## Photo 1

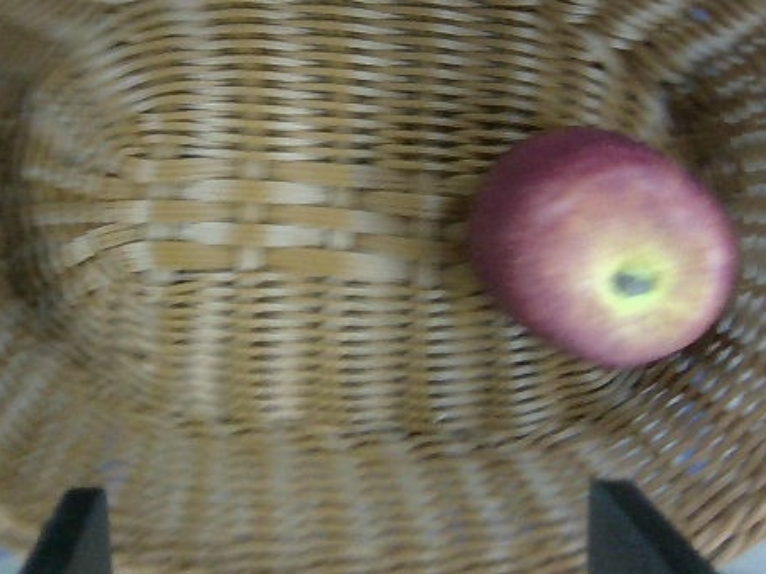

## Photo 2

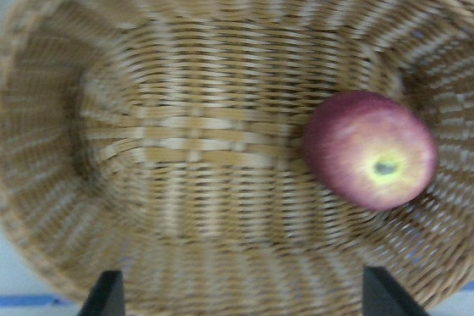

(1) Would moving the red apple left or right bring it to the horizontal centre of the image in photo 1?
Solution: left
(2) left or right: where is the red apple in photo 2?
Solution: right
